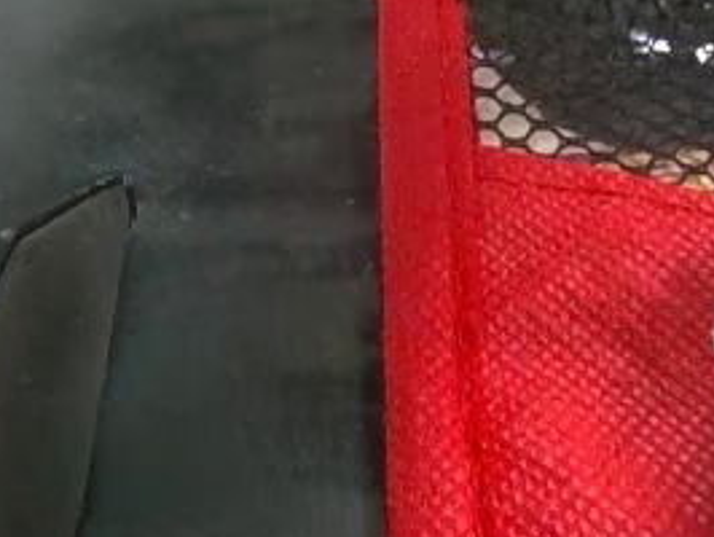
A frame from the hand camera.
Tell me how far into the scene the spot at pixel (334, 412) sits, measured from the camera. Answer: 10.1 centimetres
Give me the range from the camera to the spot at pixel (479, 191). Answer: 11.5 centimetres
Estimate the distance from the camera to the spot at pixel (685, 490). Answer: 10.4 centimetres
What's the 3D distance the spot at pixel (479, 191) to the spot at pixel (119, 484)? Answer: 4.6 centimetres
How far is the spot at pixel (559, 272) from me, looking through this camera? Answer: 10.9 centimetres
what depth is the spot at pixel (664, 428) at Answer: 10.7 centimetres
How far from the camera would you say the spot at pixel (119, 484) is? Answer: 9.9 centimetres
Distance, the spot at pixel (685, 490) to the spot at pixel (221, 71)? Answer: 6.9 centimetres
